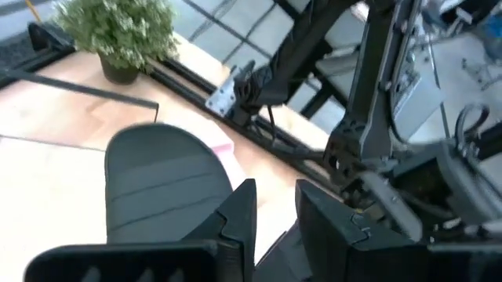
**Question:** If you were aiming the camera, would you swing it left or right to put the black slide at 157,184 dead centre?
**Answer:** left

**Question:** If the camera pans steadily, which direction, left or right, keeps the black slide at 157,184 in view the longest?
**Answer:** left

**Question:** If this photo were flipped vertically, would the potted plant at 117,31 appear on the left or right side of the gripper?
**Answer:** left

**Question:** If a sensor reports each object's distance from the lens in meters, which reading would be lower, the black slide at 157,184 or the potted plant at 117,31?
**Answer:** the black slide

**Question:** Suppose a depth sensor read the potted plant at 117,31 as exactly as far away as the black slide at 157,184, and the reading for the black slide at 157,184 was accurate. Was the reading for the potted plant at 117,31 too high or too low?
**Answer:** too low

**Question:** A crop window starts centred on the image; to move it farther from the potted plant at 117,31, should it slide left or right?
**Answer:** right

